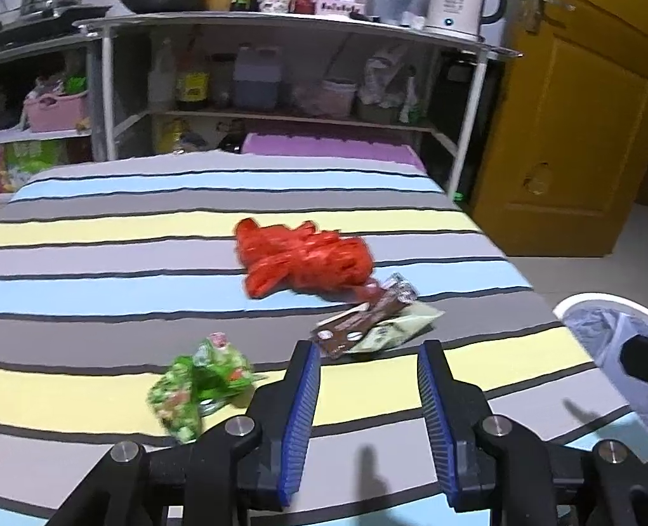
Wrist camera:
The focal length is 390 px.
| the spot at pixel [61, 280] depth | 28.7 centimetres |
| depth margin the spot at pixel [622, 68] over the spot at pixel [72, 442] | 74.9 centimetres |
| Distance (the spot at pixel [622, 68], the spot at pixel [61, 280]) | 155.9 centimetres |
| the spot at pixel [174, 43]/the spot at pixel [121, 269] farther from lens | the spot at pixel [174, 43] |
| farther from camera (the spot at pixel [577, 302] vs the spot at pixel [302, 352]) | the spot at pixel [577, 302] |
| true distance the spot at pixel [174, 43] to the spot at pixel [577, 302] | 127.7 centimetres |
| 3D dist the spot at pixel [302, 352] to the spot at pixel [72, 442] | 17.5 centimetres |
